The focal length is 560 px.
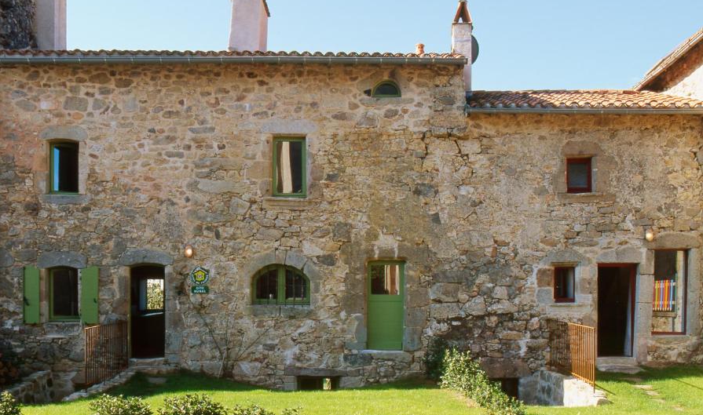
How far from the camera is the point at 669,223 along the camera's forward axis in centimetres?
1011

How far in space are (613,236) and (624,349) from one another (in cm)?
226

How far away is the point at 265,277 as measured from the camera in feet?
33.1

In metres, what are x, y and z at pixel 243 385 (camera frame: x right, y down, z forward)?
(-1.83, 3.01, 9.53)

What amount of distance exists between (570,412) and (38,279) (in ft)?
28.9

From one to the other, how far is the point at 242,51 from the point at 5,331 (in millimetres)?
6478

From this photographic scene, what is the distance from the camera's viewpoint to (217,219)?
32.5 ft

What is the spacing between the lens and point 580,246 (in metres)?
10.0

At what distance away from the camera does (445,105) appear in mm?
10028

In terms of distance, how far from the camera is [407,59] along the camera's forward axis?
31.9ft

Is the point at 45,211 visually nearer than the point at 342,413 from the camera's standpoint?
No

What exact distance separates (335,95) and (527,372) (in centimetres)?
595

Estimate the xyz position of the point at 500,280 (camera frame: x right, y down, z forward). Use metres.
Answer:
(2.65, 1.29, 10.00)

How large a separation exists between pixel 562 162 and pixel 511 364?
370 cm

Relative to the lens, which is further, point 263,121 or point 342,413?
point 263,121

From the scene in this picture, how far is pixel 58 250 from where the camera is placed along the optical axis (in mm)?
9896

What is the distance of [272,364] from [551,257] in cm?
526

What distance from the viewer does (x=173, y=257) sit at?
9.91 metres

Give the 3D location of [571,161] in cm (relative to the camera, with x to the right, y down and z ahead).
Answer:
(403, -84, 1034)

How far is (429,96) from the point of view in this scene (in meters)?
10.1

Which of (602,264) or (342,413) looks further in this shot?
(602,264)
